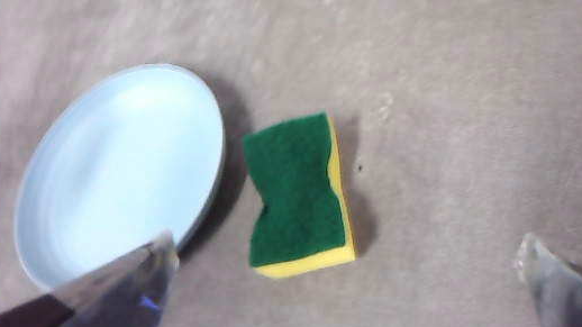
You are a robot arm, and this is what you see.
Input: How far to go forward till I'm level with the sponge? Roughly is fine.
Output: 18 cm
Input: Say whether the sponge is left of the gripper. True or false?
Output: true
